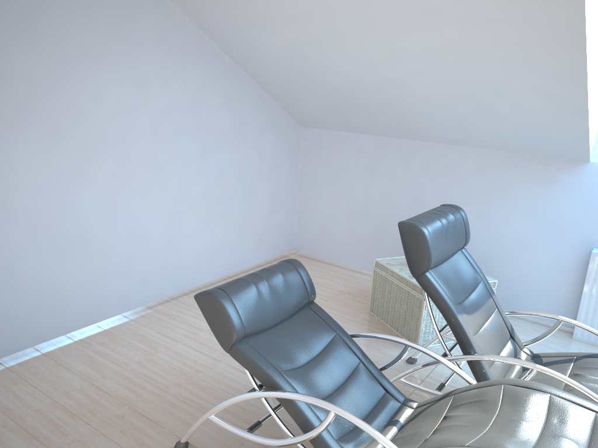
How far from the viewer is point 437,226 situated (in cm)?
303

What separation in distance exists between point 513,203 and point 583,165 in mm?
646

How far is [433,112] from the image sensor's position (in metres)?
4.36

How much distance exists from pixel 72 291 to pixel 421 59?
9.95 ft

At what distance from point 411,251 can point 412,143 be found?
2434 millimetres

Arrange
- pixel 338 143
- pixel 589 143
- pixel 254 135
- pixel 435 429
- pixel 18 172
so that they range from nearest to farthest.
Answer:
pixel 435 429
pixel 18 172
pixel 589 143
pixel 254 135
pixel 338 143

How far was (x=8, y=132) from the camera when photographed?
3.24m

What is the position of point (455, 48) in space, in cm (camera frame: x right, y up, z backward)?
(101, 113, -335)

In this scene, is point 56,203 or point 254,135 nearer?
point 56,203

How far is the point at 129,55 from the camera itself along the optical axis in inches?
151

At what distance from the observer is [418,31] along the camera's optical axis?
330 centimetres

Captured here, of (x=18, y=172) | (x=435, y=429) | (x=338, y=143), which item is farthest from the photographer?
(x=338, y=143)

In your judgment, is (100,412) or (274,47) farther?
(274,47)

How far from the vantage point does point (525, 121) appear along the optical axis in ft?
13.0

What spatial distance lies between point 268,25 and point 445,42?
1.33 m

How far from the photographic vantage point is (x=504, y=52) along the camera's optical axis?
3.21 metres

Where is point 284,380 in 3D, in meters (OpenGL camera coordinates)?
(-0.07, -0.74, -2.43)

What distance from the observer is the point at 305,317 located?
2909mm

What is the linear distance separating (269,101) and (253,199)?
1013 millimetres

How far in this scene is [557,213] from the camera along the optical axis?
446 cm

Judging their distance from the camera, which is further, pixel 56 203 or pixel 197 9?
pixel 197 9

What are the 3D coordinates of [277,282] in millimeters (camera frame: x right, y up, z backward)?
(-120, -319, -2841)

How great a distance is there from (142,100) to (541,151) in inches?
130
